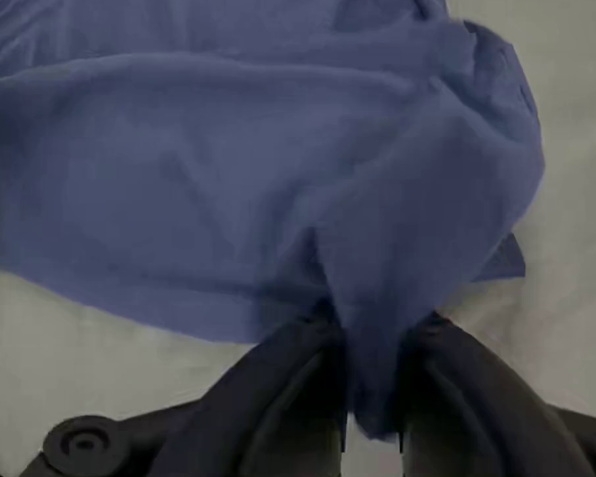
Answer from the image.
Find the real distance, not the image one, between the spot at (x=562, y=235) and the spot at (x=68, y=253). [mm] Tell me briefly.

About 247 millimeters.

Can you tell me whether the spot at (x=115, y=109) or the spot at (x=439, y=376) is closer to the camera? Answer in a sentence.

It looks like the spot at (x=439, y=376) is nearer.

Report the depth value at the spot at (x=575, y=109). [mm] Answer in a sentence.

It's roughly 155 millimeters from the lens.

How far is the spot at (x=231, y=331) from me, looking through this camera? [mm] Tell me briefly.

Approximately 164 millimeters.

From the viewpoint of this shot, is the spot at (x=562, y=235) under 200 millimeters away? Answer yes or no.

yes

